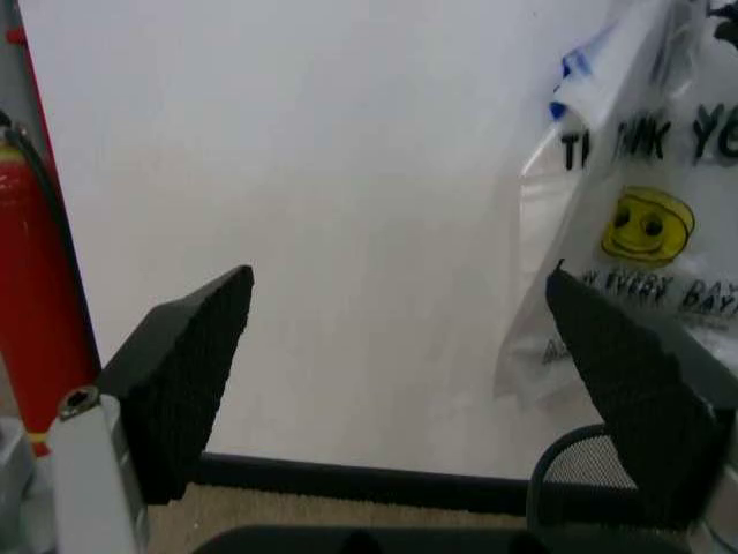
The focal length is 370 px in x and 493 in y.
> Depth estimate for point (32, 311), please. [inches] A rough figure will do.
23 inches
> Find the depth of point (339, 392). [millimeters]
587 millimeters
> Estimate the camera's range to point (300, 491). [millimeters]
637 millimeters
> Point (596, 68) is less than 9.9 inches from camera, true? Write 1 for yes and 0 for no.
0
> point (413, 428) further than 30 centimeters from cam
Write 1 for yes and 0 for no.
1
